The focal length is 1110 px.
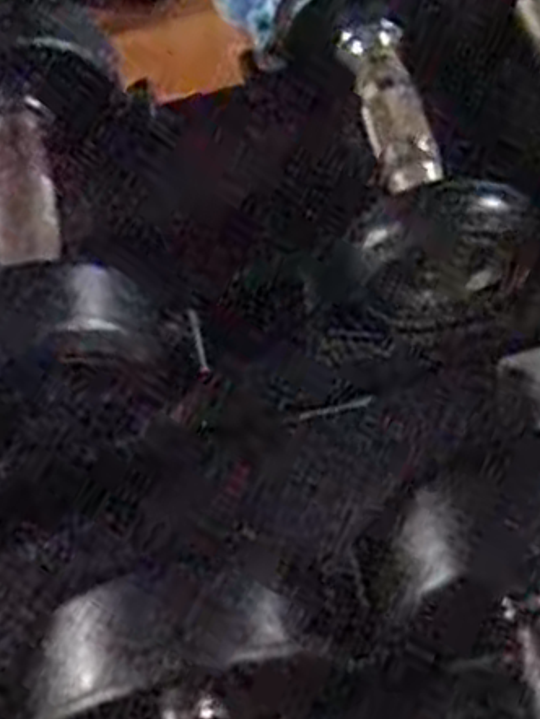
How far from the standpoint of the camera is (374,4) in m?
0.62

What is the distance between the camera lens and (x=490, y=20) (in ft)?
2.05

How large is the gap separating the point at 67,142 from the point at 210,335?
134 millimetres

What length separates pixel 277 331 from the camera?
626mm

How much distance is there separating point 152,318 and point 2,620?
207 millimetres

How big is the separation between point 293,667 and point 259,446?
0.13 metres

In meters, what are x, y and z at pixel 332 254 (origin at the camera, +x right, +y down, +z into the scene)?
(0.033, -0.056, 0.597)

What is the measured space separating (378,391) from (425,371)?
3.0cm

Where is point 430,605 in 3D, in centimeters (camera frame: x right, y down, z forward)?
(9.4, 14.1, 67.4)

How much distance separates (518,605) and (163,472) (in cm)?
22.1

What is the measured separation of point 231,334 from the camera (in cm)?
63.1

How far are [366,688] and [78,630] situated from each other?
0.547ft

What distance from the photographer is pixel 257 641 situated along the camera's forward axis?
67.8cm

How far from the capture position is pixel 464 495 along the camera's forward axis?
656mm

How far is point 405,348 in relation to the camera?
2.027 feet

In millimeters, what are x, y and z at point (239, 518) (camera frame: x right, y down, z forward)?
(-16, 89, 670)

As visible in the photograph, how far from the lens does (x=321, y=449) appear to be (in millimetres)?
656

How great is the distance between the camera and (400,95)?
615 millimetres
